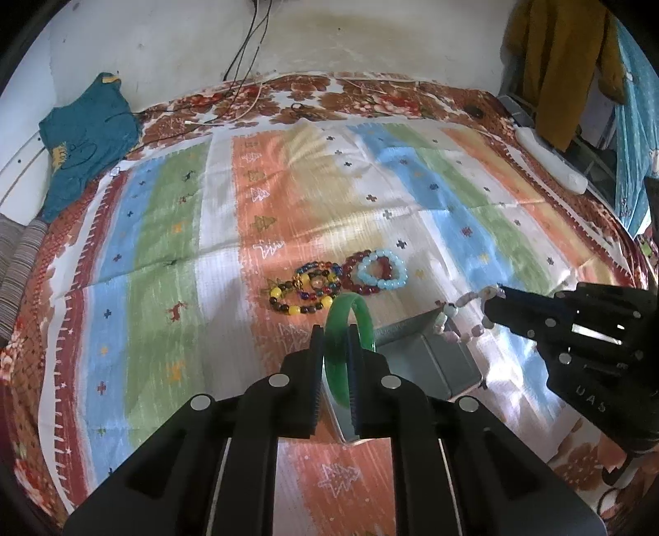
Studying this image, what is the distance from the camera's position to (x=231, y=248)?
0.33 m

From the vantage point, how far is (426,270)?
34.3 cm

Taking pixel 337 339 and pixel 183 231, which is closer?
pixel 337 339

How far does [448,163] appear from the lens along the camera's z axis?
555 millimetres

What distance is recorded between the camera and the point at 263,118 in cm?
61.7

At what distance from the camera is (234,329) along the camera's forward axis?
26.9 centimetres

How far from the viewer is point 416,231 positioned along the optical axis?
0.38m

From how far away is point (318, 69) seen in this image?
75.0cm

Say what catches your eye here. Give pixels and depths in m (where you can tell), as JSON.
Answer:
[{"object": "tin", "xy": [428, 359], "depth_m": 0.263}, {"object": "green bangle", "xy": [349, 304]}]

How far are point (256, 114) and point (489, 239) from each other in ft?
2.31

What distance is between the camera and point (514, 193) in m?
0.53

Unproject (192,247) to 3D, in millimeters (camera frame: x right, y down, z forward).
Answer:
(-211, -36, 335)

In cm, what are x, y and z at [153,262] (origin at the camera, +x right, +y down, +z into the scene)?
(-27.4, -1.5, 31.3)

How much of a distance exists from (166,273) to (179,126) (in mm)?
583

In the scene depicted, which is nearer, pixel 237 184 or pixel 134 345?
pixel 134 345

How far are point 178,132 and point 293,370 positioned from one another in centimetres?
80.0

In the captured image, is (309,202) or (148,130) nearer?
(309,202)

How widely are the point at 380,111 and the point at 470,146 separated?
0.32m
